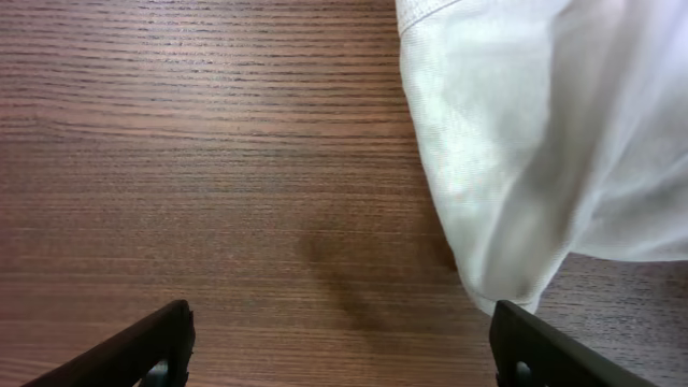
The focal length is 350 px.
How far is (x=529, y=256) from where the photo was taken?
0.465ft

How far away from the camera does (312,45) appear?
0.424ft

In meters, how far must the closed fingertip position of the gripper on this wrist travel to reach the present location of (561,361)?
0.052

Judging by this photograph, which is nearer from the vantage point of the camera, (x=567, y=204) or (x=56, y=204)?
(x=567, y=204)

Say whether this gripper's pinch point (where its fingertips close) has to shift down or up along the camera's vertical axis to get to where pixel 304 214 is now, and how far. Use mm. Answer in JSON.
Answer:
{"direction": "up", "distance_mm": 25}

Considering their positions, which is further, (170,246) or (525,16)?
(170,246)

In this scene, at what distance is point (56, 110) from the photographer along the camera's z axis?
14.4 centimetres

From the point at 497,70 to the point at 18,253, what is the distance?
0.743 ft

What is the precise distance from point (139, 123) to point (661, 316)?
9.25 inches

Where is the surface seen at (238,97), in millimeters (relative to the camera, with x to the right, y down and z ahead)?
(-42, -38, 137)

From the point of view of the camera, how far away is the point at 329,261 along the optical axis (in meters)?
0.153

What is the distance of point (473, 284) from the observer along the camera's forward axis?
0.479 ft

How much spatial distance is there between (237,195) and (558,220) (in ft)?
0.429

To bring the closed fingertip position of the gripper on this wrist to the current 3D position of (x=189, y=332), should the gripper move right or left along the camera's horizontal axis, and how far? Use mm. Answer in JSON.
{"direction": "left", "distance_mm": 41}

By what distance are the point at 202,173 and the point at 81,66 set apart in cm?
6.3

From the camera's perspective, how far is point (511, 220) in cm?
14.0

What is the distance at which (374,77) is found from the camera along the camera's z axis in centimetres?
13.1

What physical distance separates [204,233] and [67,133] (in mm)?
71

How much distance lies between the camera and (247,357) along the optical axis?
0.562 feet

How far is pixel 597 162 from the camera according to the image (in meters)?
0.128

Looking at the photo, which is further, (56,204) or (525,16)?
(56,204)

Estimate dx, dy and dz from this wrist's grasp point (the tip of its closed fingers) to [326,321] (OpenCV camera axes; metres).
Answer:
(-0.008, 0.025, 0.067)

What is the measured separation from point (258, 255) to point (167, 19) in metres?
0.100

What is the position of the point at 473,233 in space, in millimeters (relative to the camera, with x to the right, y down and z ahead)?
(52, 16, 141)

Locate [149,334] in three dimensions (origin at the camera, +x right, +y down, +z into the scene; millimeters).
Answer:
(-42, 30, 75)
